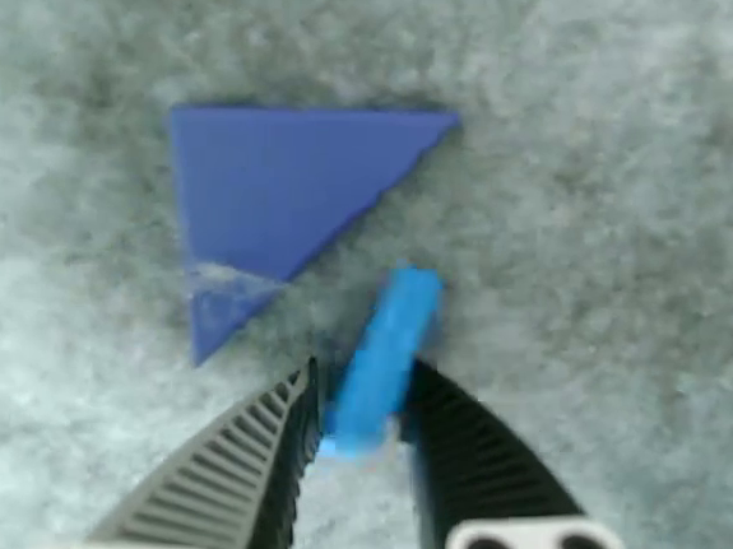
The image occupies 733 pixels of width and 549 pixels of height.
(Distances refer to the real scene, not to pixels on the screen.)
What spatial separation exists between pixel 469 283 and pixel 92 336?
7.7 cm

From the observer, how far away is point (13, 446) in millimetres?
131

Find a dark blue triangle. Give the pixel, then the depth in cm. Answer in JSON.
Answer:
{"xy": [277, 190], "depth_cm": 9.4}

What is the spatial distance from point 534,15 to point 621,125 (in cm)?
2.5

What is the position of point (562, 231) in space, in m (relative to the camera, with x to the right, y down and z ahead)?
(0.037, -0.008, 0.109)

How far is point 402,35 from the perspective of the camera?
9.3 centimetres

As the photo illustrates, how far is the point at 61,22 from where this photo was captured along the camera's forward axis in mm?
92

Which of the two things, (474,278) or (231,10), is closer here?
(231,10)

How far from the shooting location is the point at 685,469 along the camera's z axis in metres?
0.136

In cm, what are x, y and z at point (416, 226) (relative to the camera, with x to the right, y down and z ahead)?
(0.9, -0.9, 10.7)

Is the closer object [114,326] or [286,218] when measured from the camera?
[286,218]

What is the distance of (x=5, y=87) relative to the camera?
97 millimetres

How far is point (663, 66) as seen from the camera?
0.097 m

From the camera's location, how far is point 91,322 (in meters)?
0.117

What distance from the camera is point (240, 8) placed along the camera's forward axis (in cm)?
9.1

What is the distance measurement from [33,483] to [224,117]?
0.337 ft
